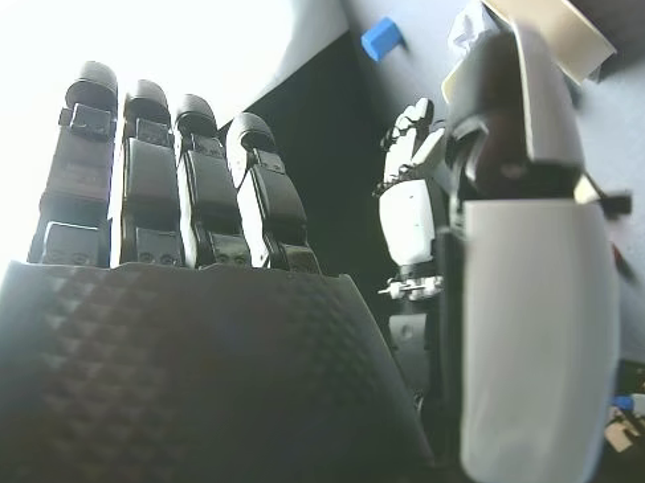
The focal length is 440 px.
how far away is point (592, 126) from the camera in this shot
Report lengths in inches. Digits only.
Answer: 13.0
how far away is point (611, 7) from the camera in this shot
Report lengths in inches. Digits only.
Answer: 9.6
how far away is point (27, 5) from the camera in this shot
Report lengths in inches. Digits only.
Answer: 18.9
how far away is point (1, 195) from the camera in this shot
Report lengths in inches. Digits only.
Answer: 23.6
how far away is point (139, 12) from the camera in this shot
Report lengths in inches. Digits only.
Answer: 21.3
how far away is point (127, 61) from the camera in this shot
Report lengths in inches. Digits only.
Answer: 22.5
